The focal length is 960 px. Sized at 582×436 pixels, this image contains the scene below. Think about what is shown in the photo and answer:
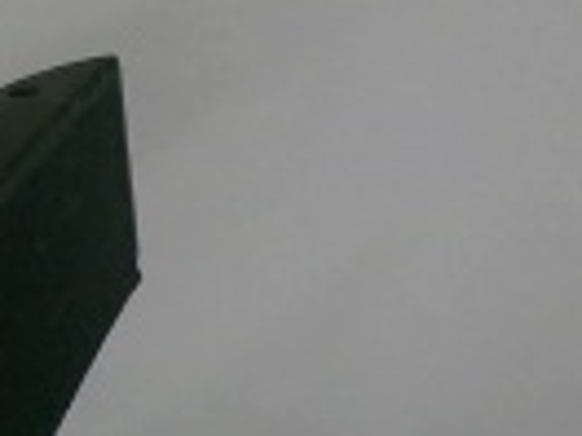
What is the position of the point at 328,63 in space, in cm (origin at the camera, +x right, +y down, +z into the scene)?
(1.0, -4.0, 24.7)

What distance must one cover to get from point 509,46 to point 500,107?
0.021 metres

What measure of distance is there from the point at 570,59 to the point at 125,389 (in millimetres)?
153

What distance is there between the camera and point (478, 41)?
26.1cm

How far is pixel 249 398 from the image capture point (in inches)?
8.40

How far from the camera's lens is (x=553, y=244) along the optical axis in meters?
0.245

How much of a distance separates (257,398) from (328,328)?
0.074 ft

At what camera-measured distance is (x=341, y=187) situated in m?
0.236

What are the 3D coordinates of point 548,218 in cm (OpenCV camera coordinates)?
(6.8, 0.0, 24.8)

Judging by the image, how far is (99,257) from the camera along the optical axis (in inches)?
3.75

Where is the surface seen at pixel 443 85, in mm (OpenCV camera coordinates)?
(41, -36, 253)

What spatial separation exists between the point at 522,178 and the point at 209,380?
98 millimetres

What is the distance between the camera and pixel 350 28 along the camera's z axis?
25.2 cm

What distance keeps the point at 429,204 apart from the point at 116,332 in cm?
8.1

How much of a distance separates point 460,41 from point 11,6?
0.384ft

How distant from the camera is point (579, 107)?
0.863 ft

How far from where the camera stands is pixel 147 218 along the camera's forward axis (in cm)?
22.1

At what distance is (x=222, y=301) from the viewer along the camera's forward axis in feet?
0.718
